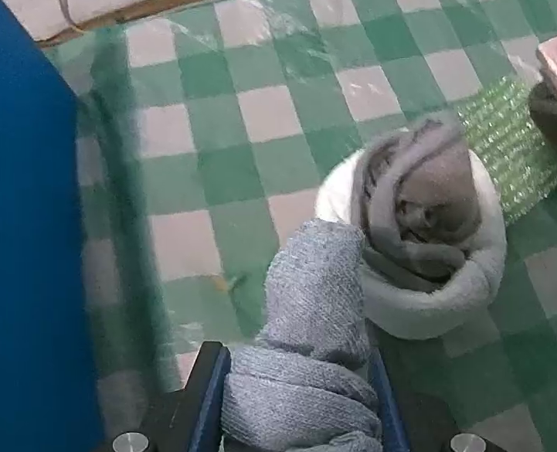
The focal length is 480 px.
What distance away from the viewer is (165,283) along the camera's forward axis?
21.3cm

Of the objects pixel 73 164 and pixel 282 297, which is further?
pixel 73 164

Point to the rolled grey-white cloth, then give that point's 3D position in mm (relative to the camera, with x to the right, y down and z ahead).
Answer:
[421, 243], at (53, 7, 172)

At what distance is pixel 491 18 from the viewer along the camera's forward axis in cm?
27.6

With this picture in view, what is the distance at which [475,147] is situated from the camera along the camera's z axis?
9.43 inches

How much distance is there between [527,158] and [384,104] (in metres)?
0.088

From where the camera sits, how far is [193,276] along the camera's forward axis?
0.216 metres

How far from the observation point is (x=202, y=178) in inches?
9.46

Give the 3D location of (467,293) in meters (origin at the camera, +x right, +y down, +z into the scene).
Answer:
(0.073, 0.026, 0.171)

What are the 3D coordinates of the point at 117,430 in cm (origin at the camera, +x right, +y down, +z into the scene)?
(-7.5, 9.5, 19.7)

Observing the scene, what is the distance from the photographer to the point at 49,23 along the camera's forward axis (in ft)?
2.575

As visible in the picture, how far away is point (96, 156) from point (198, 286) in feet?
0.334

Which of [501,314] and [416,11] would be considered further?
[416,11]

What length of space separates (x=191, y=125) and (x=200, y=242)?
2.76 inches

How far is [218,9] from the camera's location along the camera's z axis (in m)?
0.276

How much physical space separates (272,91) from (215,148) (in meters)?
0.050

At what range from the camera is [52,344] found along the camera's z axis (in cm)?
17.8

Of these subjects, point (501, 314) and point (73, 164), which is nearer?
point (501, 314)
